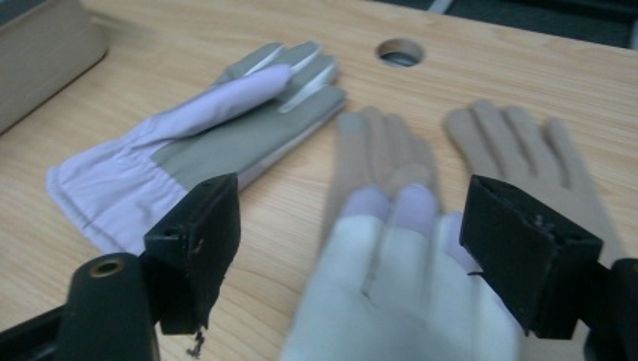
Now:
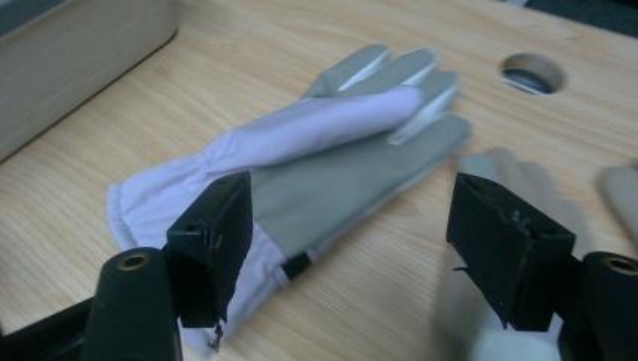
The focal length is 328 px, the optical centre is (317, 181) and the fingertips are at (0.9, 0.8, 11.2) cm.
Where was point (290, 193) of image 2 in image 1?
[200, 155]
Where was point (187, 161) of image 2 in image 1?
[115, 142]
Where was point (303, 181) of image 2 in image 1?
[210, 146]
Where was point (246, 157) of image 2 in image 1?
[161, 131]
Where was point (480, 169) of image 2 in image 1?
[354, 124]
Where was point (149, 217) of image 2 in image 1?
[85, 183]
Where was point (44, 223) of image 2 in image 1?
out of view
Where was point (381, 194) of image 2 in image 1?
[273, 149]
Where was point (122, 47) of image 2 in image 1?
[56, 66]
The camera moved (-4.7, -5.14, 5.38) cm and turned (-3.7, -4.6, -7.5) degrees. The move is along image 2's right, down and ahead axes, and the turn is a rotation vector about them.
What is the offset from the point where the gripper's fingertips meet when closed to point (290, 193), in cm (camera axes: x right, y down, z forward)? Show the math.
In image 1: (200, 155)
Lens distortion: small
Without the rotation = (200, 155) rotated by (3.7, 4.6, 7.5) degrees = (234, 121)
Shift in y = 121 - 193 = -72 px
Pixels from centre = 121 - 181 = -60 px
Depth = (focal length * move down - pixels from centre * move ahead) / shift = (328 * (-5.14) - (-60) * 5.38) / (-72) = (-1685.92 - (-322.8)) / (-72) = -1363.12 / (-72) = 18.9 cm
Right of the camera = (x - centre x) * depth / focal length = (290 - 317) * 18.9 / 328 = -1.6 cm
Down from the camera = (y - centre y) * depth / focal length = (193 - 181) * 18.9 / 328 = 0.7 cm
Offset = (right, down, depth) - fingertips = (-1.6, 0.7, 18.9) - (0.9, 0.8, 11.2) = (-2.5, -0.1, 7.7) cm
Between the fingers? no
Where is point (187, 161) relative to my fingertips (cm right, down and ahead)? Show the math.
In image 1: (115, 142)
Lens distortion: small
Without the rotation = (115, 142) rotated by (3.7, 4.6, 7.5) degrees = (155, 99)
Shift in y = 99 - 161 = -62 px
Pixels from centre = 99 - 181 = -82 px
Depth = (focal length * move down - pixels from centre * move ahead) / shift = (328 * (-5.14) - (-82) * 5.38) / (-62) = (-1685.92 - (-441.16)) / (-62) = -1244.76 / (-62) = 20.1 cm
Right of the camera = (x - centre x) * depth / focal length = (187 - 317) * 20.1 / 328 = -8.0 cm
Down from the camera = (y - centre y) * depth / focal length = (161 - 181) * 20.1 / 328 = -1.2 cm
Offset = (right, down, depth) - fingertips = (-8.0, -1.2, 20.1) - (0.9, 0.8, 11.2) = (-8.9, -2.0, 8.9) cm
Between the fingers? no
